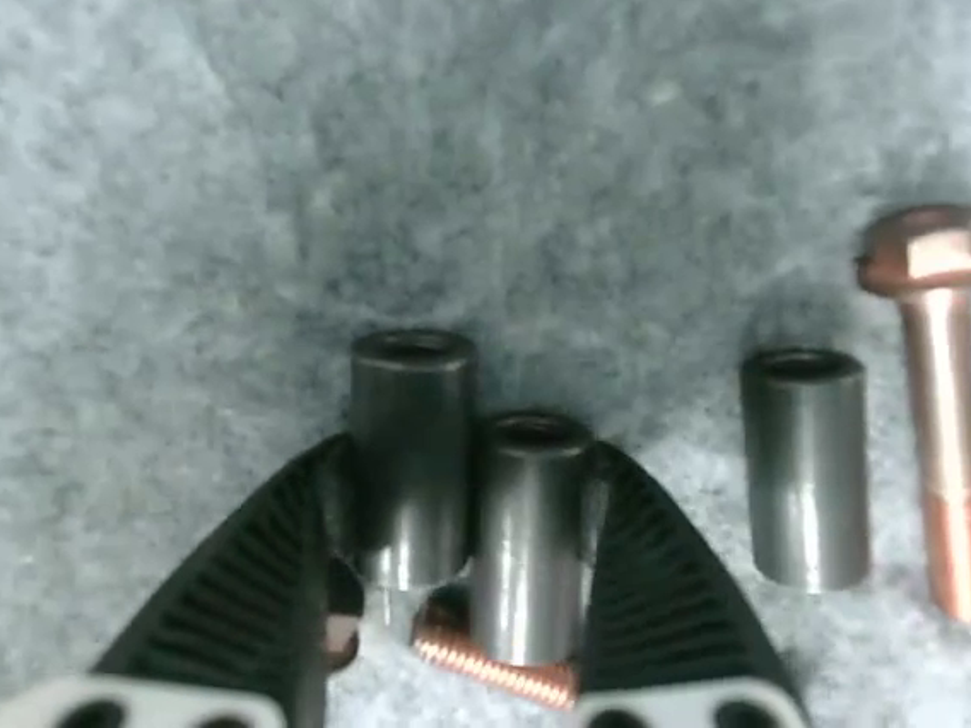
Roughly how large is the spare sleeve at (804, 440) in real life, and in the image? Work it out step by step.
True span ≈ 4.0 cm
Opposite edges: (802, 346), (809, 592)
Apparent span = √((809 - 802)² + (592 - 346)²) = 246 px
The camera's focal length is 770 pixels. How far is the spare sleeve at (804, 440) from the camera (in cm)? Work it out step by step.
Depth = focal length × true span / apparent span = 770 × 4.0 / 246 = 12.5 cm
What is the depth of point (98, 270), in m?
0.131
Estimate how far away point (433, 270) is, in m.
0.133
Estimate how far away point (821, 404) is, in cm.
12.0
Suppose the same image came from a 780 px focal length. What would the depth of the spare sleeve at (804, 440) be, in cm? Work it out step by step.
Depth = focal length × true span / apparent span = 780 × 4.0 / 246 = 12.7 cm
